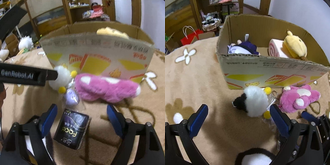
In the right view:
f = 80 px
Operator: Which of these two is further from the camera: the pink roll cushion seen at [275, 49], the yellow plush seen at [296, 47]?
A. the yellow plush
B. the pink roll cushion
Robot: B
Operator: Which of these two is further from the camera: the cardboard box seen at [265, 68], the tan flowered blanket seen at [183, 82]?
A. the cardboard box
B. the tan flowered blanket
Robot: B
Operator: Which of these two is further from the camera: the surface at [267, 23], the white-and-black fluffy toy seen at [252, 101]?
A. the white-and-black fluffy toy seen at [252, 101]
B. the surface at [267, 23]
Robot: B
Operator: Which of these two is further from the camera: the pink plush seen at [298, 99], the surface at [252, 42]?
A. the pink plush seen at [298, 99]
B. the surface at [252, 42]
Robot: B
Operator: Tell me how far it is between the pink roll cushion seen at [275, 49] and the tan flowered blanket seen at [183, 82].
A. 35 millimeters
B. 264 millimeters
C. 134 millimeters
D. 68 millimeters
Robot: B
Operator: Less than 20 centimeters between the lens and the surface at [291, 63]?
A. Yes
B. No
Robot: A
